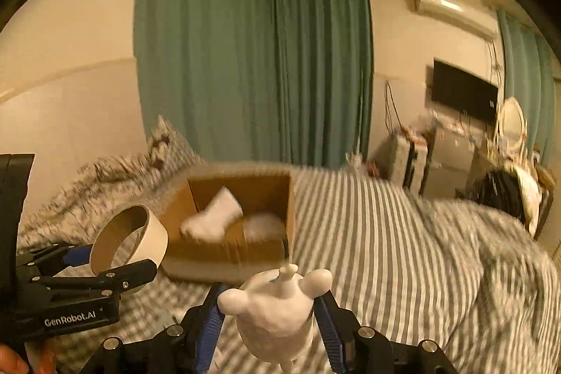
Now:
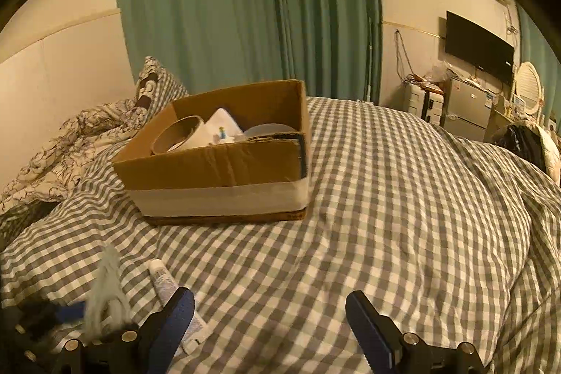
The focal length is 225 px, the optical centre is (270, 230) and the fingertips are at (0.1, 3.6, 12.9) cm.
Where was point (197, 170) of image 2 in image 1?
[215, 252]
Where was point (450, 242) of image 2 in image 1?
[394, 302]
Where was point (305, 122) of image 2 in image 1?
[291, 213]
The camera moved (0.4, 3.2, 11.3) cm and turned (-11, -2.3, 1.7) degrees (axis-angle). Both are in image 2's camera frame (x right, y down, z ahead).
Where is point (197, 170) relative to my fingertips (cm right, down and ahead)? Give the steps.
Same point in image 1: (215, 252)
Lens distortion: too large to triangulate
Estimated depth ~ 19.9 cm
Right of the camera ~ -6.9 cm
Down from the camera ~ -5.7 cm
Offset = (right, down, depth) - fingertips = (-6.9, -5.7, 19.9) - (0.1, 3.6, 12.9) = (-7.0, -9.3, 7.0) cm
Between the fingers? no
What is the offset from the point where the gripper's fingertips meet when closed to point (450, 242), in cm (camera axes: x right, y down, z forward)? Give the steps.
Same point in image 1: (394, 302)
Lens distortion: too large to triangulate
Estimated depth ~ 19.3 cm
Right of the camera ~ 20.3 cm
Down from the camera ~ 1.3 cm
Offset = (right, down, depth) - fingertips = (20.3, 1.3, 19.3) - (0.1, 3.6, 12.9) = (20.2, -2.3, 6.4) cm
Between the fingers? no
